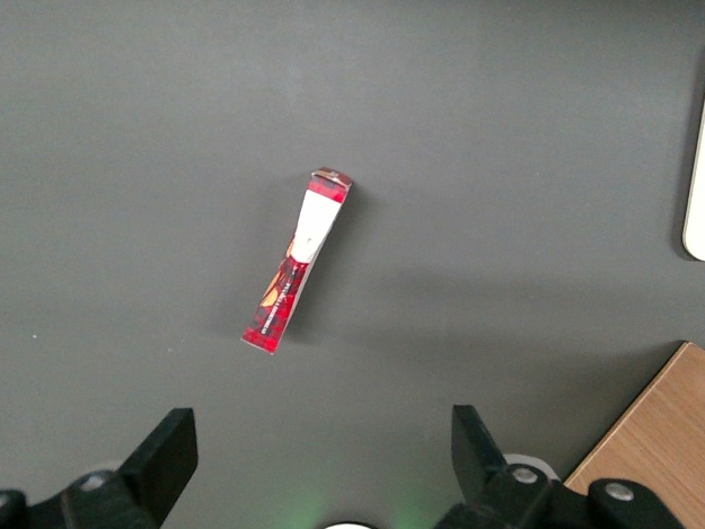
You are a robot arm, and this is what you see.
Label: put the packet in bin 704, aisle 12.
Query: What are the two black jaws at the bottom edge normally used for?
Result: Gripping and picking up objects
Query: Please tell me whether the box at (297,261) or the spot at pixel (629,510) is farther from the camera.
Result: the box at (297,261)
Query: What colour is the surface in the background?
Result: The surface is grey.
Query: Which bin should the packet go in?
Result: The packet should go in bin 704.
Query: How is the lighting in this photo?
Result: Fairly dim, with soft shadows
